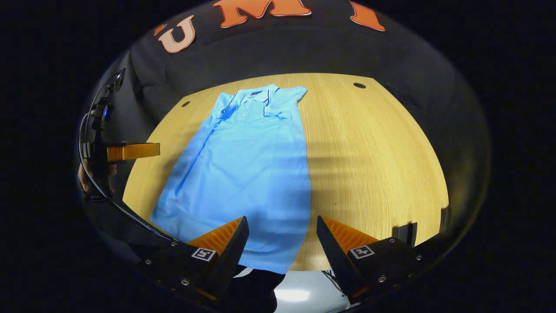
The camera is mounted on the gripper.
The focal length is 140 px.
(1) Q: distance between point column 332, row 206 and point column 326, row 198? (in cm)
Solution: 2 centimetres
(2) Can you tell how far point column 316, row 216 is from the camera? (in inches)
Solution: 8 inches
